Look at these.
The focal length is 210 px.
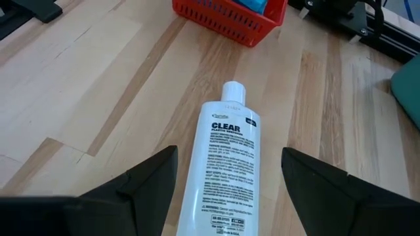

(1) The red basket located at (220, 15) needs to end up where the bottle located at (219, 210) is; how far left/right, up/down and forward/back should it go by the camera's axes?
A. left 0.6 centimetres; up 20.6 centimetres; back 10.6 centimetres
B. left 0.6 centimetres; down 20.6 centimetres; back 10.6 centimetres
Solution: B
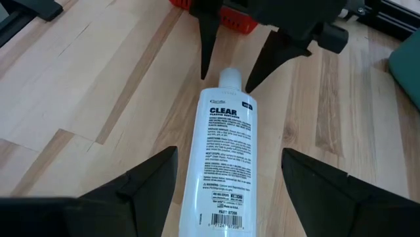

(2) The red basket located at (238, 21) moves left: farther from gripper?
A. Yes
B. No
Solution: B
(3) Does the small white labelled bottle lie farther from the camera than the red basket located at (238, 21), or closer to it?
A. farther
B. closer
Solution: B
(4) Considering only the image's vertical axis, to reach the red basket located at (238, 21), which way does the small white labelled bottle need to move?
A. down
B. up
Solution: B
